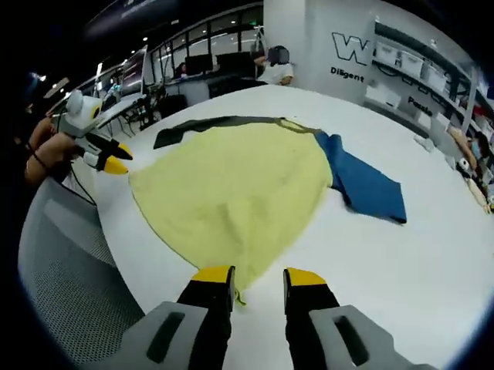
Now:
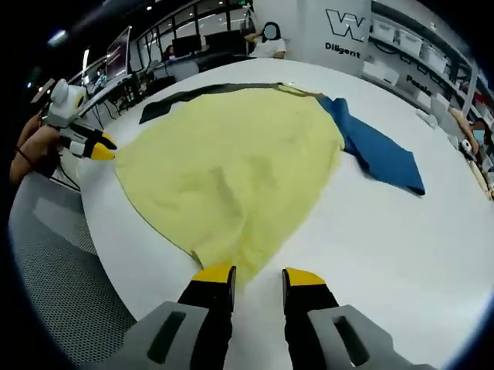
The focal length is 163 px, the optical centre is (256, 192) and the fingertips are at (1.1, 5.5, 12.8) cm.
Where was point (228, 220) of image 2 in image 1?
[231, 247]
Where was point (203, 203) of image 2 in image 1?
[211, 232]
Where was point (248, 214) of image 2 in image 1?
[247, 245]
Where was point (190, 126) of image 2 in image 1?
[201, 160]
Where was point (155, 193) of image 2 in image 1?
[171, 220]
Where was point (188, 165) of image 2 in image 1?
[199, 198]
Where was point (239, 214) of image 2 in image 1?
[240, 244]
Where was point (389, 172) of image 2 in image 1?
[372, 205]
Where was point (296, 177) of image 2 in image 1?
[286, 214]
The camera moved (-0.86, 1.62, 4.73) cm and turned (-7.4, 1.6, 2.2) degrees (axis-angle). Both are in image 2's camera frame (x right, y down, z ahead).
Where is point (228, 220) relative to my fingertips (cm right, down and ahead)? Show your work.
Match in image 1: (231, 247)
Lens distortion: small
Corrected for the turn = (231, 247) rotated by (7.4, -1.6, -2.2) degrees = (229, 226)
Disparity in y = 226 - 220 = 6 px, too small to triangulate
Estimated depth: about 14.9 cm
Right of the camera = (x - centre x) * depth / focal length = (228 - 256) * 14.9 / 163 = -2.6 cm
Down from the camera = (y - centre y) * depth / focal length = (220 - 192) * 14.9 / 163 = 2.6 cm
From the fingertips = (right, down, depth) - fingertips = (-2.6, 2.6, 14.9) - (1.1, 5.5, 12.8) = (-3.7, -2.9, 2.1) cm
Between the fingers? no
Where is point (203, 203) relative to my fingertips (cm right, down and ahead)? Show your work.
Match in image 1: (211, 232)
Lens distortion: small
Corrected for the turn = (211, 232) rotated by (7.4, -1.6, -2.2) degrees = (208, 212)
Disparity in y = 212 - 203 = 9 px, too small to triangulate
Estimated depth: about 16.1 cm
Right of the camera: about -5.4 cm
Down from the camera: about 1.1 cm
From the fingertips = (right, down, depth) - fingertips = (-5.4, 1.1, 16.1) - (1.1, 5.5, 12.8) = (-6.5, -4.4, 3.3) cm
Between the fingers? no
